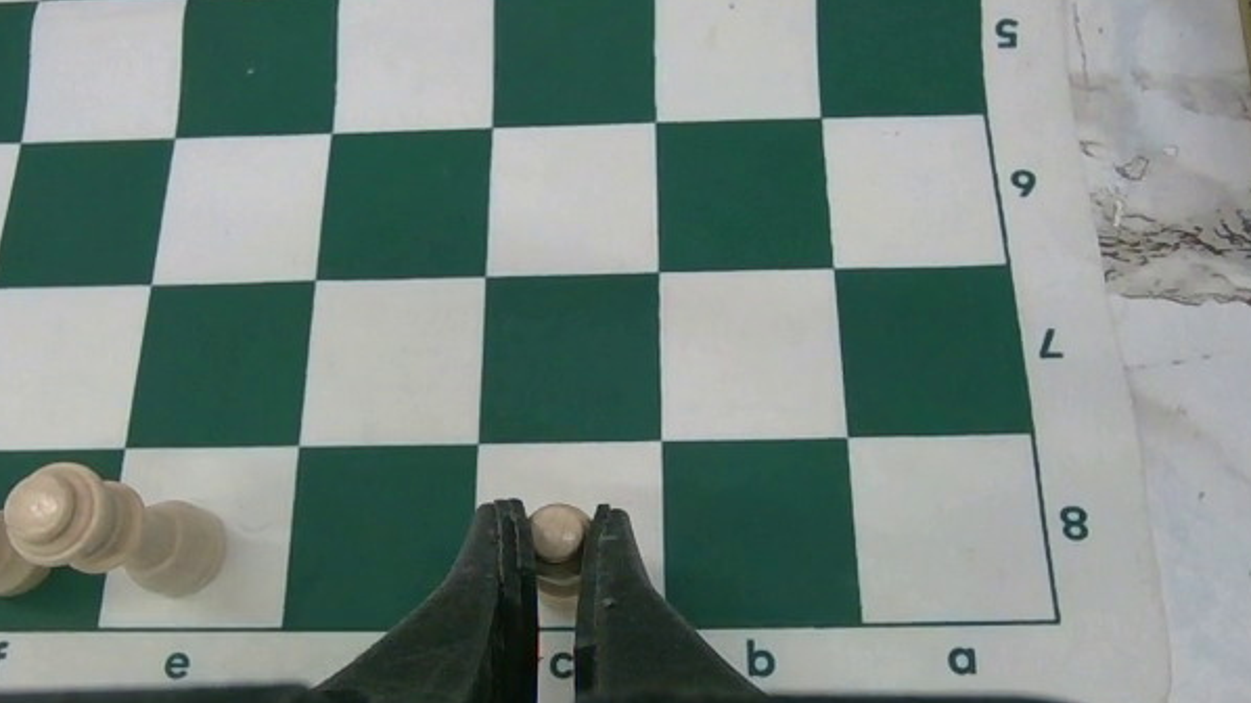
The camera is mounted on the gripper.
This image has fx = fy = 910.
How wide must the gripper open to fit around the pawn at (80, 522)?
0.014 m
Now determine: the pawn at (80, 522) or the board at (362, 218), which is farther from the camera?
The board
